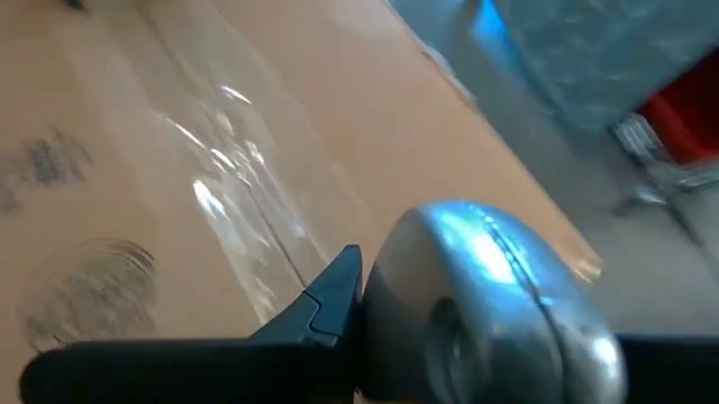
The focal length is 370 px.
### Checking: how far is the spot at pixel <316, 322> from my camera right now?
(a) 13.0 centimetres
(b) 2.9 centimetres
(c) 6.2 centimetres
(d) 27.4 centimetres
(c)

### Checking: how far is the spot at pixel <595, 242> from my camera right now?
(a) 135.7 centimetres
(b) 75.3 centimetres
(a)

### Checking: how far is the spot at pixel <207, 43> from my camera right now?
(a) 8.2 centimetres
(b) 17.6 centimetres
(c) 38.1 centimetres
(c)

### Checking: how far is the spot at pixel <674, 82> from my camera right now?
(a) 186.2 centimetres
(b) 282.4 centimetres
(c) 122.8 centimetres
(c)

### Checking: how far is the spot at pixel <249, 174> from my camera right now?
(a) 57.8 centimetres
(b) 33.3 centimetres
(b)

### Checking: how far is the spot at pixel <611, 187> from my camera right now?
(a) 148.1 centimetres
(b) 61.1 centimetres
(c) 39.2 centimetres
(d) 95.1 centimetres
(a)

